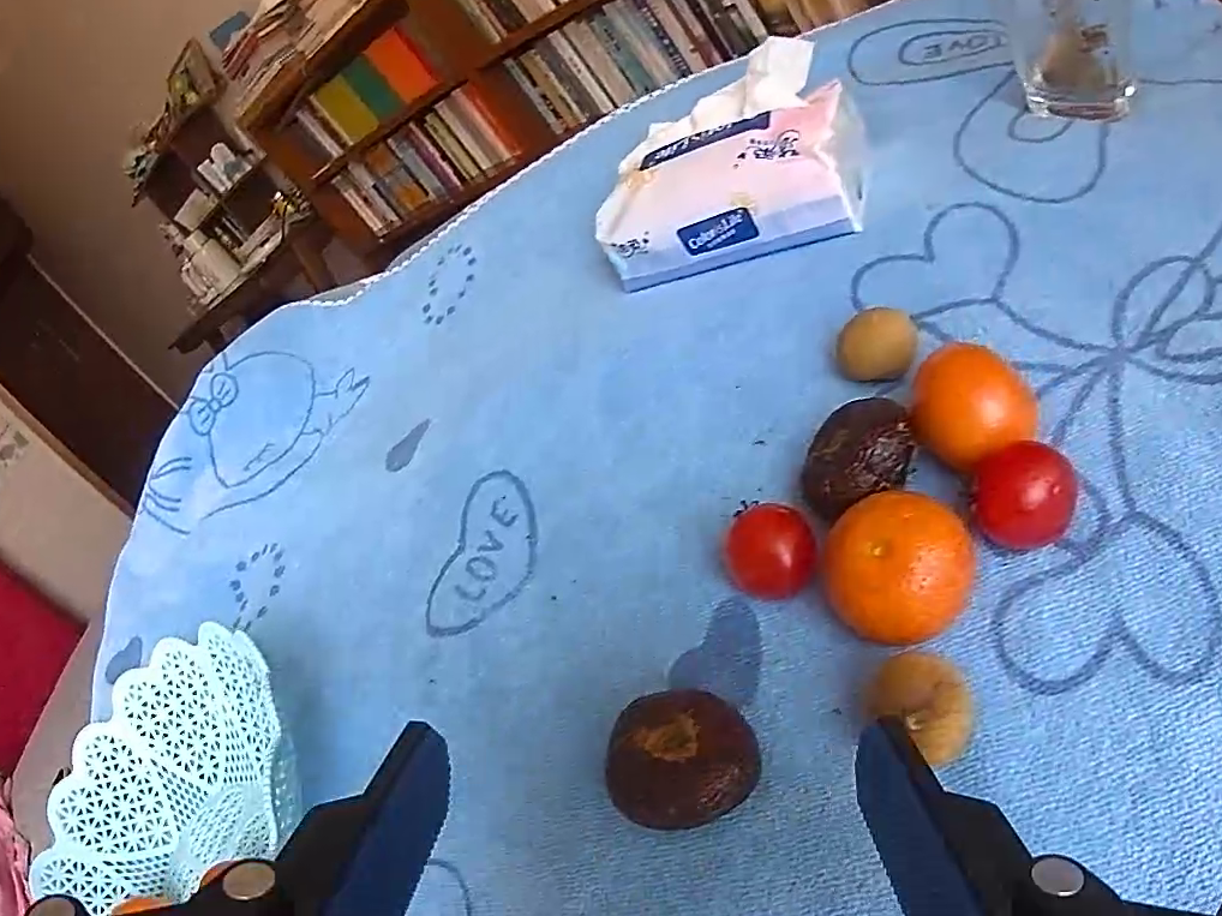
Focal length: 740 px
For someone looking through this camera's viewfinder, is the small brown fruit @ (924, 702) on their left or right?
right
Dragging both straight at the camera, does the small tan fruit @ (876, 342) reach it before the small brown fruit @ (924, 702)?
no
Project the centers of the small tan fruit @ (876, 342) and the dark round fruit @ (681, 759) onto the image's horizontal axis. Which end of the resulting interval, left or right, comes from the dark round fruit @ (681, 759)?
left
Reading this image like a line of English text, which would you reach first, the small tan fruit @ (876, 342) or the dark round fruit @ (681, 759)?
the dark round fruit
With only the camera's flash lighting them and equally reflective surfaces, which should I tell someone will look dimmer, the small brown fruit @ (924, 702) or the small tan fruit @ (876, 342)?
the small tan fruit
